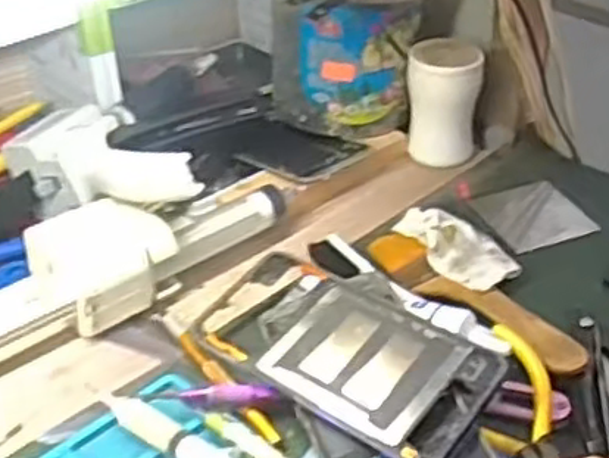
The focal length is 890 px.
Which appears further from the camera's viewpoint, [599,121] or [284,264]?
[599,121]

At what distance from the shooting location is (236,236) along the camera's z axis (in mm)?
554

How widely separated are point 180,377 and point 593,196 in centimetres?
31.5

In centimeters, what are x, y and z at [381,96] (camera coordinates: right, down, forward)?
(5.6, -9.7, 64.9)

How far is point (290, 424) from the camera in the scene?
1.476ft

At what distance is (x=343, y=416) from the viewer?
437 mm

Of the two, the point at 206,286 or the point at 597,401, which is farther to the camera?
the point at 206,286

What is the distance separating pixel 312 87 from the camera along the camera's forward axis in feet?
2.11

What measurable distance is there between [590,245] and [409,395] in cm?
20.3

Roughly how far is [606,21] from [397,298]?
913 mm

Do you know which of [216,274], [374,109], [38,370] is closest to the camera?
[38,370]

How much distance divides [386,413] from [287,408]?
0.171ft

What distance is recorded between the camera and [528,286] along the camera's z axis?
0.54 meters

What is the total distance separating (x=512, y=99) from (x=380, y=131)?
10.2 centimetres

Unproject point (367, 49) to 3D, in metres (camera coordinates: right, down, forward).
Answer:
(0.044, -0.126, 0.623)

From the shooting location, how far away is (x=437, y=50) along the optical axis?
642 millimetres

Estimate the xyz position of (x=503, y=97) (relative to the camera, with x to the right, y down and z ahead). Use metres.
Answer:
(0.148, -0.098, 0.653)

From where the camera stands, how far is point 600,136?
4.345 feet

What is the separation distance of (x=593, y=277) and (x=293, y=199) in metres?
0.20

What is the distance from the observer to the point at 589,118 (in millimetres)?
1328

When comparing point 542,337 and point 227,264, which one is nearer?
point 542,337

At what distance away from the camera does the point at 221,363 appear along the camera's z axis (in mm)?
488

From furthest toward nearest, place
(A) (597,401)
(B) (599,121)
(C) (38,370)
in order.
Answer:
(B) (599,121)
(C) (38,370)
(A) (597,401)
